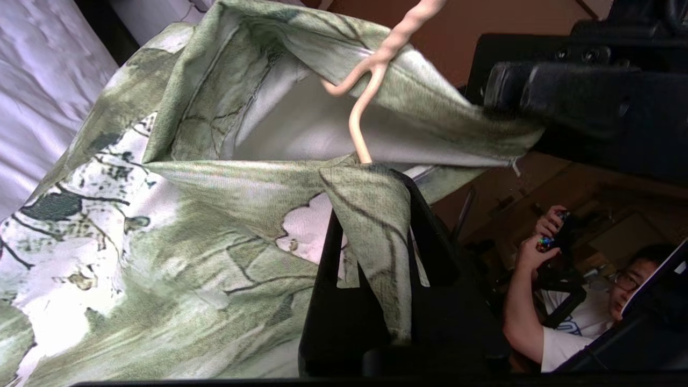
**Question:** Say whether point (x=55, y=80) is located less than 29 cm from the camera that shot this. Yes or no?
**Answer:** No.

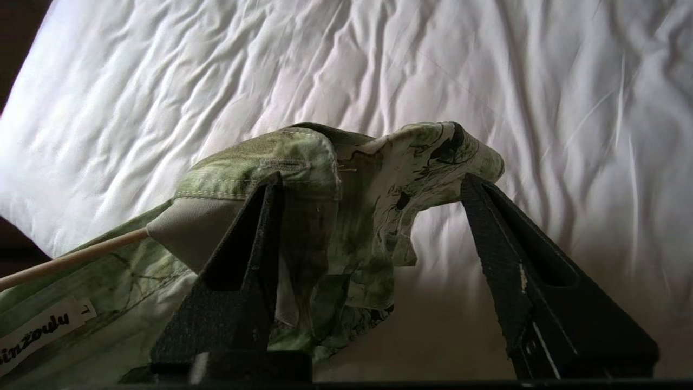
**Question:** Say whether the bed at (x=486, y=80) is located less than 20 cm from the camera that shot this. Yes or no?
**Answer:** No.

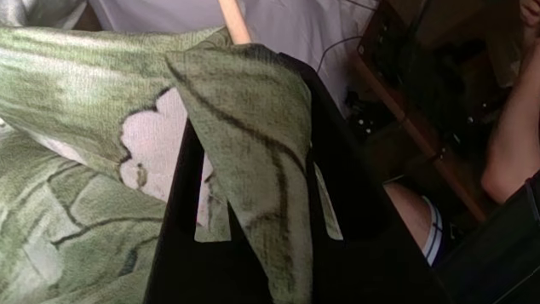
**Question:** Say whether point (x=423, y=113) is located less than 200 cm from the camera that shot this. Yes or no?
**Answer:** Yes.

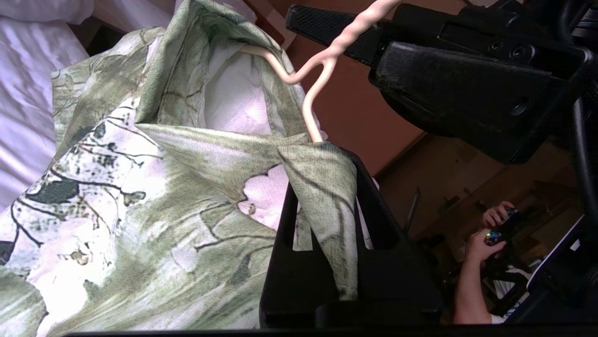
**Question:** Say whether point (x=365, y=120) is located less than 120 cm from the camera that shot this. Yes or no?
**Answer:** No.

